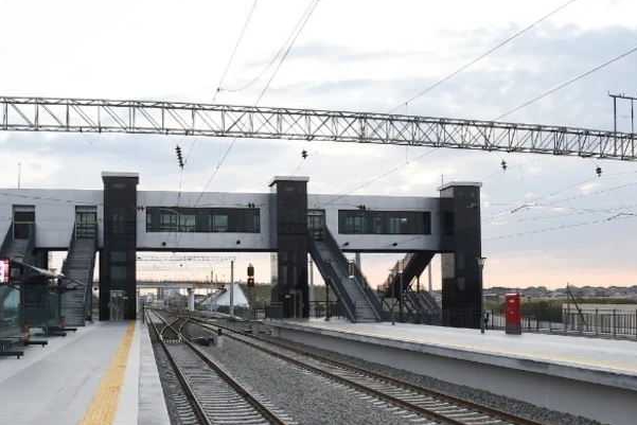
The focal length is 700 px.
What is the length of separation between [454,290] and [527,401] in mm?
37737

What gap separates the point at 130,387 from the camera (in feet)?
40.8

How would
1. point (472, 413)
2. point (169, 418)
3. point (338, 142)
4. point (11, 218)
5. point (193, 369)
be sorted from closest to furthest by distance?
point (169, 418) < point (472, 413) < point (193, 369) < point (338, 142) < point (11, 218)

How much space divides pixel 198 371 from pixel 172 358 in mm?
2862

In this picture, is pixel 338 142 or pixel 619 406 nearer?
pixel 619 406

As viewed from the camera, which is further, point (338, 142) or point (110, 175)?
point (110, 175)

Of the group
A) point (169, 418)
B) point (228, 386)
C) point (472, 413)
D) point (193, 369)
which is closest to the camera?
point (169, 418)

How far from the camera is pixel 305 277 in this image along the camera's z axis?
49.6 metres

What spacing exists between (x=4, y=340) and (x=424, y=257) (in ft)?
134

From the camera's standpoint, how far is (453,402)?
1257 cm

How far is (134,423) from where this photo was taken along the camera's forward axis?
28.8 feet

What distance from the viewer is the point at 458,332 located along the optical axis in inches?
1101

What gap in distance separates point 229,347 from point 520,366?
16.4 meters

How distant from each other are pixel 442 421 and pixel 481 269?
124 feet

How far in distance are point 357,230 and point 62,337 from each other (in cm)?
2831

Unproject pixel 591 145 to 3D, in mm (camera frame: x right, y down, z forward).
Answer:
(11015, -2610, 29683)

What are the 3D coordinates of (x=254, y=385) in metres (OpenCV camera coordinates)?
(-1.47, 4.00, 15.74)

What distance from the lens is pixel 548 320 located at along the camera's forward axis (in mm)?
38517

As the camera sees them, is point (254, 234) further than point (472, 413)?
Yes

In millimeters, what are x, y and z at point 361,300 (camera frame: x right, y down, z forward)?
(2692, 5623, 44104)

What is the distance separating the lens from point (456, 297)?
51.2 metres

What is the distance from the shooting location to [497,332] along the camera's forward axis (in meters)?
28.8

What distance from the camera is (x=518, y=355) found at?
15515mm
